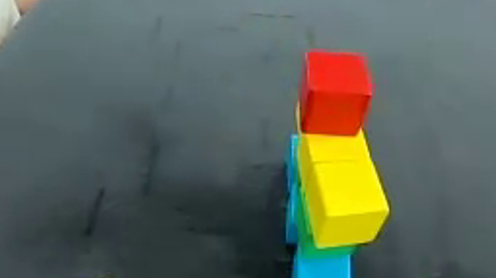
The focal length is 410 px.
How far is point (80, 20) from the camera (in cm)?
42.1
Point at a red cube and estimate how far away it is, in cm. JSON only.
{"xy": [335, 92], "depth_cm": 18.6}
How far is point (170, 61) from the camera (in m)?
0.379
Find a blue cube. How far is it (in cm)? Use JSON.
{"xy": [318, 277], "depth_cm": 21.6}
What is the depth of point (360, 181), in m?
0.189
